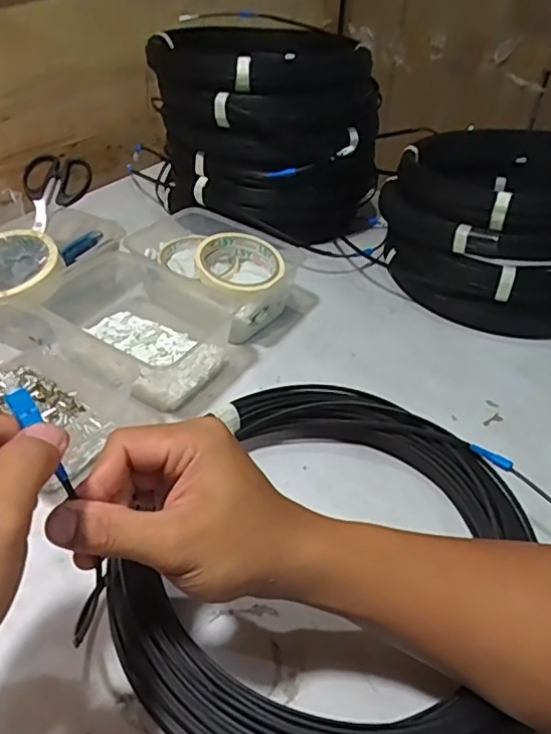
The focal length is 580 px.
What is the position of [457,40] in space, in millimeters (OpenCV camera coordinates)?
(384, -687, 1224)

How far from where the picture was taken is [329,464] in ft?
1.605

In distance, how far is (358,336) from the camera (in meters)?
0.616

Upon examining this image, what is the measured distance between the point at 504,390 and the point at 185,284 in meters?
0.335

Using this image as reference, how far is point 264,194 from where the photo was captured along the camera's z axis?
71.3 cm

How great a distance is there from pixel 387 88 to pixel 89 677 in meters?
1.367

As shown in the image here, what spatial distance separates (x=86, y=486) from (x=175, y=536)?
51mm

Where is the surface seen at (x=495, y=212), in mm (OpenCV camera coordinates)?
(214, -150, 566)

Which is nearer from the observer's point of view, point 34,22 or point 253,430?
point 253,430

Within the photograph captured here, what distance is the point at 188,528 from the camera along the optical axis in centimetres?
26.9

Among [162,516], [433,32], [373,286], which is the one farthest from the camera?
[433,32]

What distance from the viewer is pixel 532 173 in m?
0.740

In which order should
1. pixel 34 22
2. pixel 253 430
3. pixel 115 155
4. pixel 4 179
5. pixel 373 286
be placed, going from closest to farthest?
pixel 253 430 → pixel 373 286 → pixel 34 22 → pixel 4 179 → pixel 115 155

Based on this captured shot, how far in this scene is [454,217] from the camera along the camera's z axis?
604 mm

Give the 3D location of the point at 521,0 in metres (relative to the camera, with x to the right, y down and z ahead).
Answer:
(0.467, -0.696, 1.104)

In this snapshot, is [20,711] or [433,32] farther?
[433,32]

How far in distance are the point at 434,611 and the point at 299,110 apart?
0.535 m

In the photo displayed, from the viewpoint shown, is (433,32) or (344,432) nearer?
(344,432)

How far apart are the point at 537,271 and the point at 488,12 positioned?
832 mm

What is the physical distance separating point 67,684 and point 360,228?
2.074 feet

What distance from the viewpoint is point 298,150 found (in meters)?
0.673

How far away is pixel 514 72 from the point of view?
1.176 metres

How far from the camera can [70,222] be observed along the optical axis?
73.7 cm
